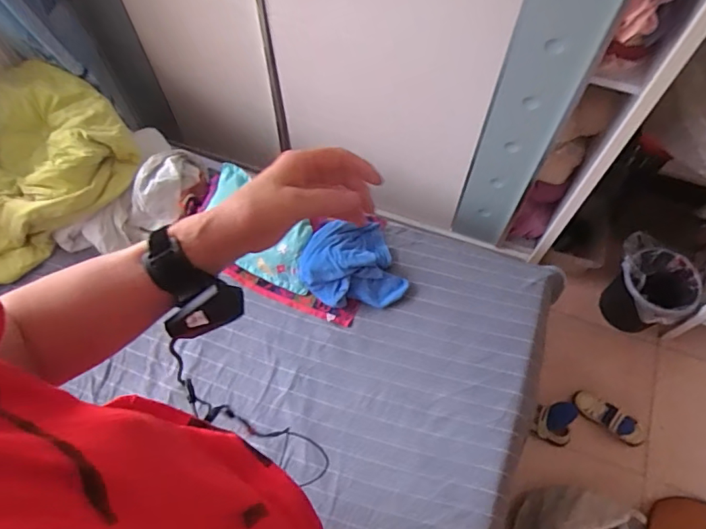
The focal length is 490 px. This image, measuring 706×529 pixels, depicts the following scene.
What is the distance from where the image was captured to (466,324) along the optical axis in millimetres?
1424

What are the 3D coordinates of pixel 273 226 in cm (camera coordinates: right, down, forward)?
(-6.8, -3.3, 42.3)

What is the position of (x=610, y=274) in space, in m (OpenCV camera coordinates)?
(1.010, 0.038, 1.941)

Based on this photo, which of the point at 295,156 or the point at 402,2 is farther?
the point at 402,2

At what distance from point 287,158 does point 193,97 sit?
177.1 cm

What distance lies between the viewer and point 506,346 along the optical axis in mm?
1386

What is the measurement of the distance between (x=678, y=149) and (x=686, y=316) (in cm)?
67.6

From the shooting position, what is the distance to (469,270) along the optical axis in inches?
60.02

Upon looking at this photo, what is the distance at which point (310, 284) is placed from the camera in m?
1.41

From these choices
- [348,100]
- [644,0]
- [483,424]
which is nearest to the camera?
[644,0]

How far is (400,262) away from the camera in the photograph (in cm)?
150.8

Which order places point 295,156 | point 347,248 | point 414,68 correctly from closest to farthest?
point 295,156 → point 347,248 → point 414,68

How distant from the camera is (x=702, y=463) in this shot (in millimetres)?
1746

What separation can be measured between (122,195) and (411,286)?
905 mm

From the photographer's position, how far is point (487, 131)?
57.71 inches

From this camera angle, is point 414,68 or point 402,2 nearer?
point 402,2

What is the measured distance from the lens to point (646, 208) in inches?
79.67

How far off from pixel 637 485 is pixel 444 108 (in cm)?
138.6

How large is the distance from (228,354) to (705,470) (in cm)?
168.4

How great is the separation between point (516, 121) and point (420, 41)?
1.247ft

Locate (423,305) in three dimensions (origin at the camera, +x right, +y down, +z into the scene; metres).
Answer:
(0.208, 0.121, 1.452)

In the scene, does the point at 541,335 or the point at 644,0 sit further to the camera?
the point at 541,335

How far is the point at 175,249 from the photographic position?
41.0 cm
